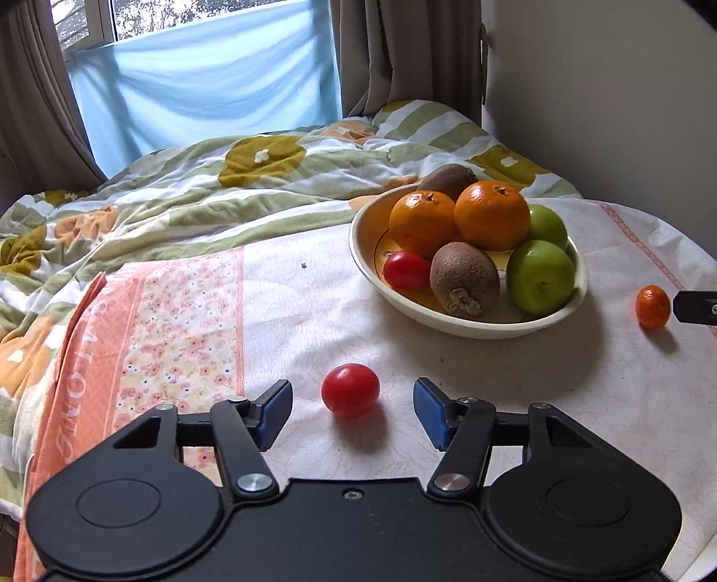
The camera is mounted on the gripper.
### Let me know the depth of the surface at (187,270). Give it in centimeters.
30.1

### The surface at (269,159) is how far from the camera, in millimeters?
842

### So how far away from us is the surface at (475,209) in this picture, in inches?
8.6

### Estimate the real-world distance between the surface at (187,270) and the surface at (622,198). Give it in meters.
1.079

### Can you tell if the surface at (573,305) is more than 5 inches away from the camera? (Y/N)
Y

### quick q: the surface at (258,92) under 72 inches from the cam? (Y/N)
Y

